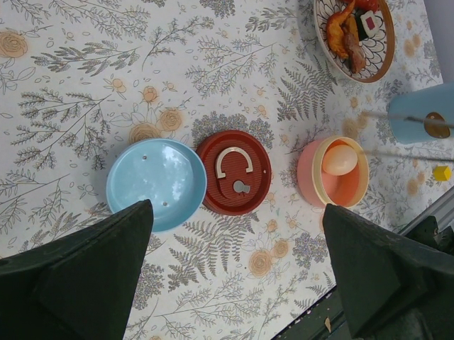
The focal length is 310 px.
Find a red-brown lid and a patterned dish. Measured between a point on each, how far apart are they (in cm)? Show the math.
Red-brown lid: pixel (239, 180), depth ~ 41.3 cm
Patterned dish: pixel (377, 46), depth ~ 57.7 cm
Gap in the image plane ~ 36.2 cm
Depth gap = 57.7 - 41.3 = 16.4 cm
Total distance = sqrt(gap in the image plane**2 + depth gap**2) = sqrt(36.2**2 + 16.4**2) = 39.7 cm
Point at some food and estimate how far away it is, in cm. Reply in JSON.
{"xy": [335, 21], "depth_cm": 50.7}
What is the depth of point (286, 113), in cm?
48.1
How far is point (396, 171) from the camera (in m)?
0.622
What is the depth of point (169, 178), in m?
0.365
